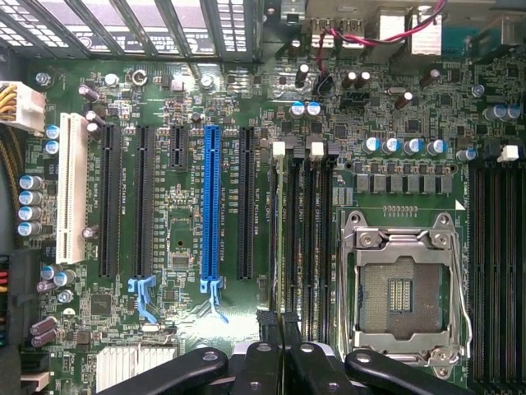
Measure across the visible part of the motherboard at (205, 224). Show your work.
True size ≈ 27.2 cm
Opposite edges: (22, 227), (468, 221)
Apparent size = √((468 - 22)² + (227 - 221)²) = 446 px
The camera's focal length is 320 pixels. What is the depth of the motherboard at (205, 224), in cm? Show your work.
Depth = focal length · true size / apparent size = 320 · 27.2 / 446 = 19.5 cm
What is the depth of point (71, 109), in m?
0.198
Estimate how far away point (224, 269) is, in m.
0.199
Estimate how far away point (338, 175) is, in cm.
20.2
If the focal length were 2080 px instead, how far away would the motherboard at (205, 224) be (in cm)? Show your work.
Depth = focal length · true size / apparent size = 2080 · 27.2 / 446 = 126.9 cm
